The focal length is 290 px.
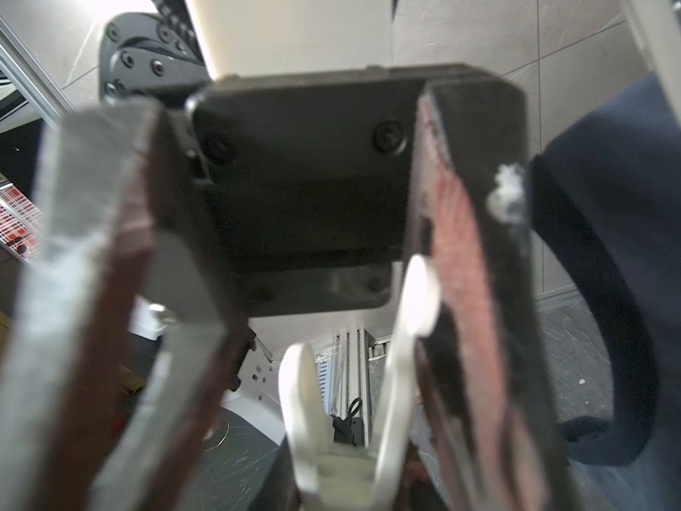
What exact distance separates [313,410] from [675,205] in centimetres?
12.7

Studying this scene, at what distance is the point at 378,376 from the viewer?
2.083 ft

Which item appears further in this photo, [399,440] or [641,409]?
[641,409]

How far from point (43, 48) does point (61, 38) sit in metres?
0.036

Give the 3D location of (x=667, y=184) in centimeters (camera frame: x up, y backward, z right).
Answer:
(2.1, -8.6, 10.3)

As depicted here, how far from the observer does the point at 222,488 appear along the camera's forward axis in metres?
0.593

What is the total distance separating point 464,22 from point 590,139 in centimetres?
43.1

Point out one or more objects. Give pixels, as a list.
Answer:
- white clothespin (403, 354)

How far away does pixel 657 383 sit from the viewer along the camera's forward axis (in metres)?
0.126

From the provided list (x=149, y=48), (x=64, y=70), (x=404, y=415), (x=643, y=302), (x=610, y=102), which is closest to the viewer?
(x=404, y=415)

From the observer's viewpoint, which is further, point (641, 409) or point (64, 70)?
point (64, 70)

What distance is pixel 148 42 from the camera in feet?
0.441

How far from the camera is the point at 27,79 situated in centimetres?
45.0

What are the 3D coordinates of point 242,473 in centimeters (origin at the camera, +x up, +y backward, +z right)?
(-41.9, -59.7, -20.0)

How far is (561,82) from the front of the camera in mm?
439

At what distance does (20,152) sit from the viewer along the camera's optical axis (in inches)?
22.09

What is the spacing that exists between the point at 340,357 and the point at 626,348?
2.088 ft

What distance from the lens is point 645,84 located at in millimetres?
80
